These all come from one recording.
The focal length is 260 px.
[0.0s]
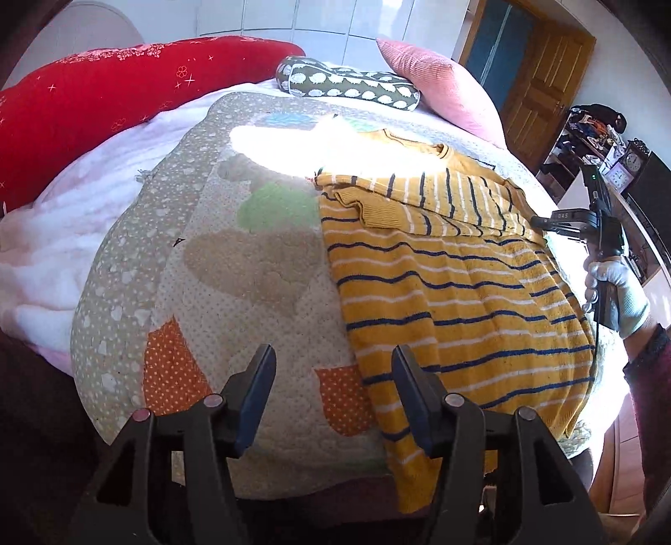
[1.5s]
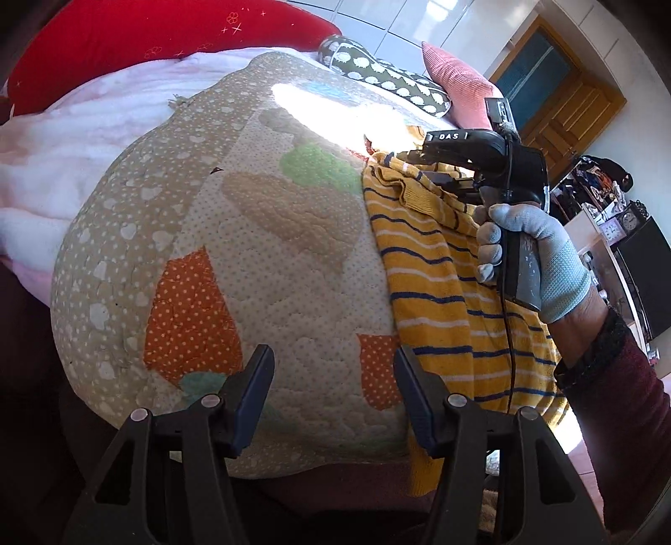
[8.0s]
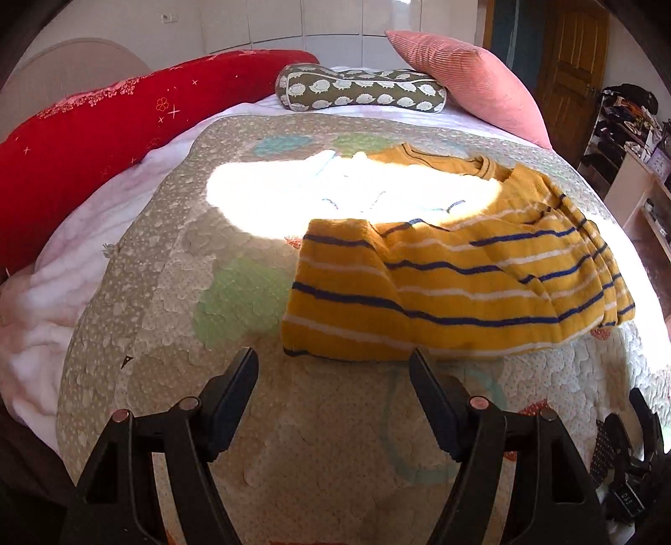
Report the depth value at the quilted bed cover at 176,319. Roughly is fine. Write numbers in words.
nineteen centimetres
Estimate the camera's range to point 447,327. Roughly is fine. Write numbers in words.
fifteen centimetres
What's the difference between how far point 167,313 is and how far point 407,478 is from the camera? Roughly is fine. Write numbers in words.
seven centimetres
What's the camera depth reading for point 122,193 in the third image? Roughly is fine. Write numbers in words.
thirty-three centimetres
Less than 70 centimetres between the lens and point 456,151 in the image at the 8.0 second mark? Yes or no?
yes
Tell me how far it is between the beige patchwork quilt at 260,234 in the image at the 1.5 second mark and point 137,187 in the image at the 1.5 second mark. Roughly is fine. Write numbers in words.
eleven centimetres
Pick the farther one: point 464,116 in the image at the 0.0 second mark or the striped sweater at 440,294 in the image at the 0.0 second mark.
point 464,116 in the image at the 0.0 second mark
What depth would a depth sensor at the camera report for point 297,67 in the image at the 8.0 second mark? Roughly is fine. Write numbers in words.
forty-three centimetres
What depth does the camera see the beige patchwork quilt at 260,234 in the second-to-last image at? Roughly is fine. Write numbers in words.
seventeen centimetres
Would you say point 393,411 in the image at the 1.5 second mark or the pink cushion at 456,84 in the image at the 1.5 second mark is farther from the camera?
the pink cushion at 456,84 in the image at the 1.5 second mark
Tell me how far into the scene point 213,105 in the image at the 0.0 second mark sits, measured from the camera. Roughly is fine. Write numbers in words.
forty-one centimetres
